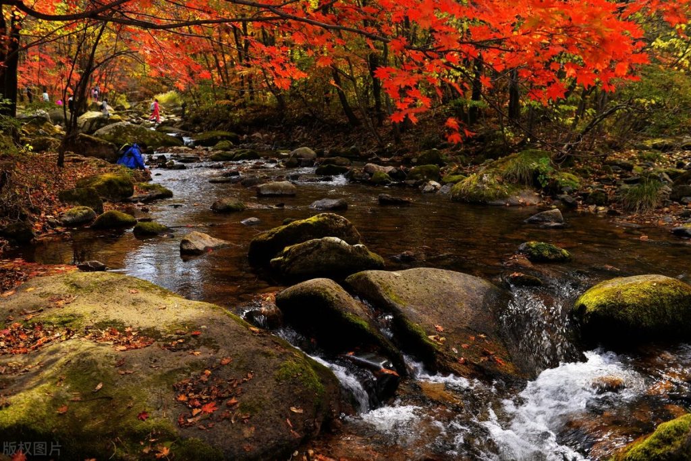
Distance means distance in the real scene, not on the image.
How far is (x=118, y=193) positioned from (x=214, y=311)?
27.9 ft

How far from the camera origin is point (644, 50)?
1060cm

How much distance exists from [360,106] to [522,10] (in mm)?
14098

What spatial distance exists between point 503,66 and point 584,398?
10.6 feet

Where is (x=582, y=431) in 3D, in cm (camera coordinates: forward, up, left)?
(354, -167, -197)

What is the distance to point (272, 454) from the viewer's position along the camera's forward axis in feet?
9.57

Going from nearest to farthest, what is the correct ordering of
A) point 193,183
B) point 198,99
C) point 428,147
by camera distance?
point 193,183 < point 428,147 < point 198,99

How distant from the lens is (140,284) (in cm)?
479

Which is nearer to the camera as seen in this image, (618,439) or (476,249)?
(618,439)

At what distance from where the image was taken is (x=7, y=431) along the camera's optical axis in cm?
250

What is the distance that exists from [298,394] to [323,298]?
1343mm

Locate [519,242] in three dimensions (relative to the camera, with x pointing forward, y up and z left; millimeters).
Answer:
(7992, -222, -3279)

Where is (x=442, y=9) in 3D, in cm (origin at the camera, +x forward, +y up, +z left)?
(324, 168, -74)

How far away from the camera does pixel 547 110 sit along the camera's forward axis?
14.2 meters

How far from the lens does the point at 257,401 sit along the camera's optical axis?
3135mm

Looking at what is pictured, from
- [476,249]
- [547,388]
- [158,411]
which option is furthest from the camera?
[476,249]

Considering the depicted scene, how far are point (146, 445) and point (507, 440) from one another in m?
2.72

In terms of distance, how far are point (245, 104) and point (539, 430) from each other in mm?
27123

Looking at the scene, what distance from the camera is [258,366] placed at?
343 centimetres

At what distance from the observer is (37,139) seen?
548 inches

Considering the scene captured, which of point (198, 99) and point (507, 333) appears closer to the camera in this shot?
point (507, 333)

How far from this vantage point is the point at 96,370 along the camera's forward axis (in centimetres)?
303

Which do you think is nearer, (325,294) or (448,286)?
(325,294)
